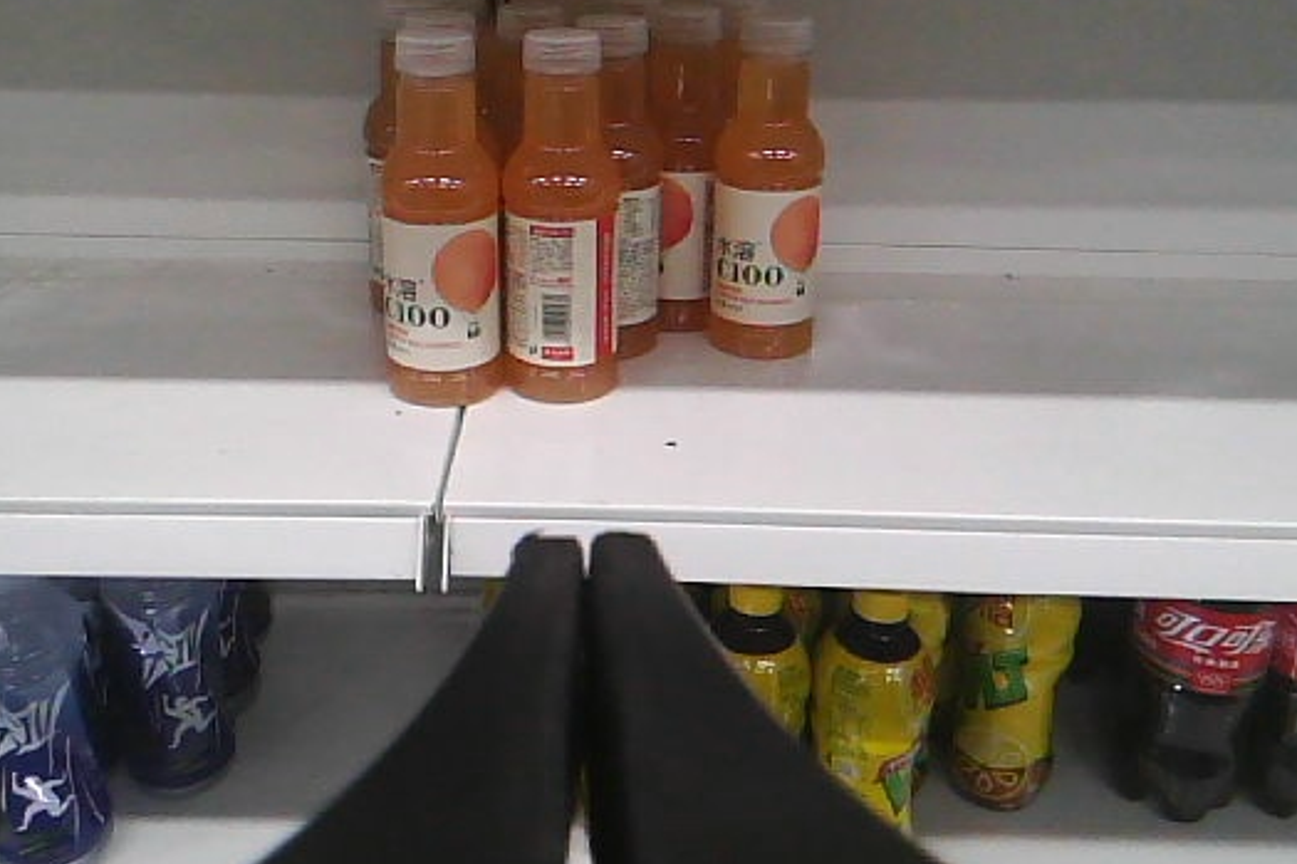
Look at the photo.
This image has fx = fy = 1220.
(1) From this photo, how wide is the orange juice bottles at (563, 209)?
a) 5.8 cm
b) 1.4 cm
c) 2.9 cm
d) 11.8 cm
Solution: a
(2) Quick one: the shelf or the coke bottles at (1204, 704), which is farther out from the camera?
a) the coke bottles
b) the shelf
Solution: a
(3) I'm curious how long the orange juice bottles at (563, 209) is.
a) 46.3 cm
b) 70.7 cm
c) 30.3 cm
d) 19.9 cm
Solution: d
